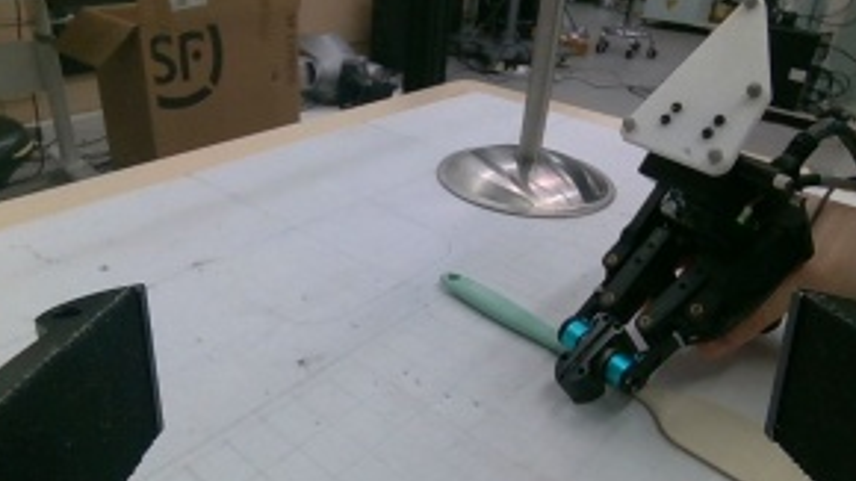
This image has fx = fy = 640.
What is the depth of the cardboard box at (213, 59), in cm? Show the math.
Actual span ≈ 59.0 cm
Opposite edges: (87, 64), (297, 57)
Span in the image = √((297 − 87)² + (64 − 57)²) = 210 px
Distance = focal length × actual span / span in the image = 640 × 59.0 / 210 = 179.8 cm
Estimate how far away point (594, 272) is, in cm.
42.5
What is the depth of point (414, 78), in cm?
222.3
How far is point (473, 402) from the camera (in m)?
0.309
